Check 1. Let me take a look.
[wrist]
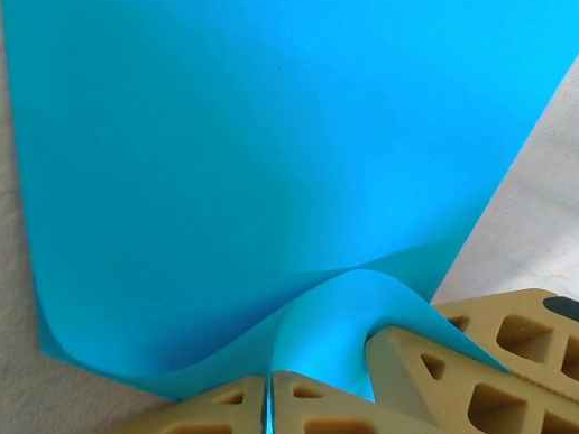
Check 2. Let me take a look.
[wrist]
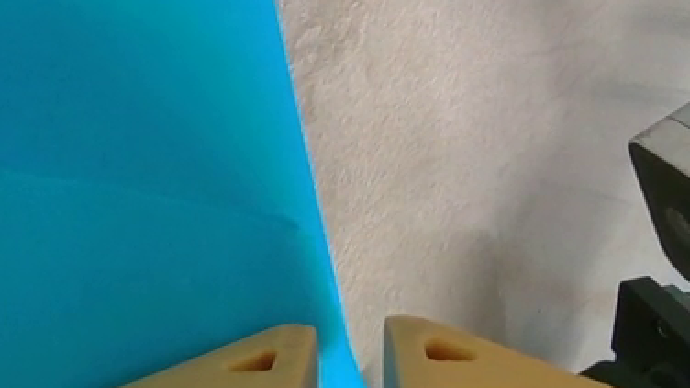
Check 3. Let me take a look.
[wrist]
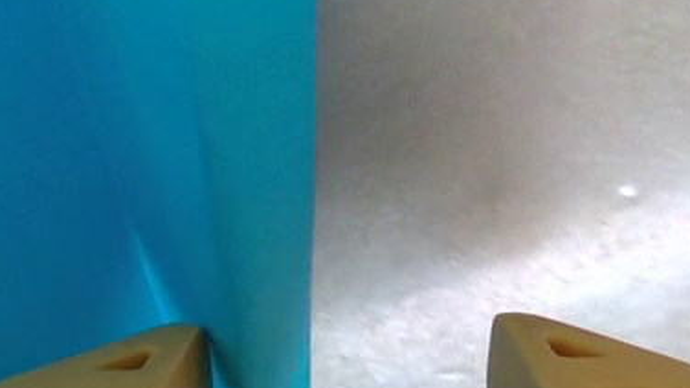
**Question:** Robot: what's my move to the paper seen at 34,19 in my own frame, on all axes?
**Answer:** 0.048 metres to the left, 0.033 metres up and 0.035 metres forward

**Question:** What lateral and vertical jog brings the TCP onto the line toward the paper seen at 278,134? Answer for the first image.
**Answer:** 0.002 metres to the right and 0.058 metres up

